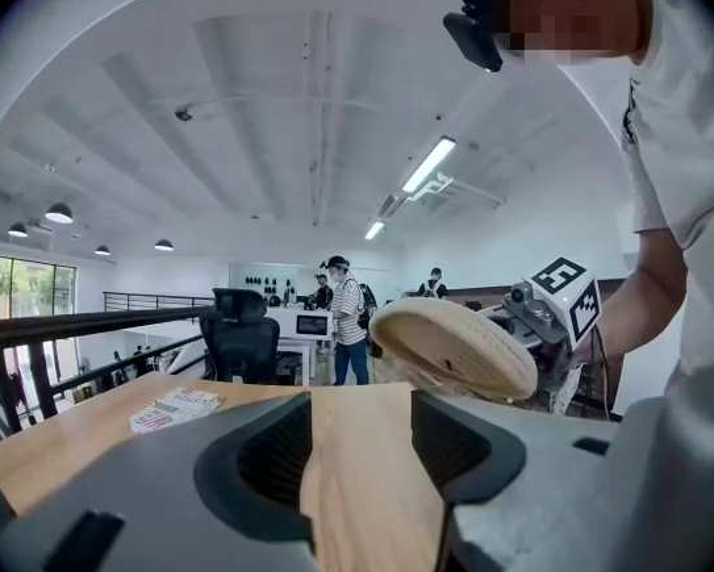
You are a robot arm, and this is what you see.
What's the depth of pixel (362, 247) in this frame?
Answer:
19.5 ft.
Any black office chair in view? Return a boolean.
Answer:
True
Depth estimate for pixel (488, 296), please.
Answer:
9.7 ft.
